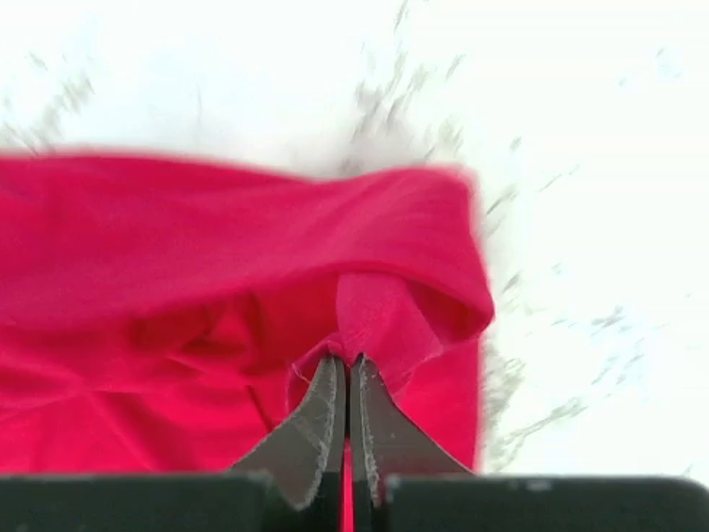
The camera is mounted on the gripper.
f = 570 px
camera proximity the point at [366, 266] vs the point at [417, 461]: the point at [417, 461]
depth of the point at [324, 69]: 0.310 metres
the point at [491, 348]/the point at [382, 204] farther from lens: the point at [491, 348]
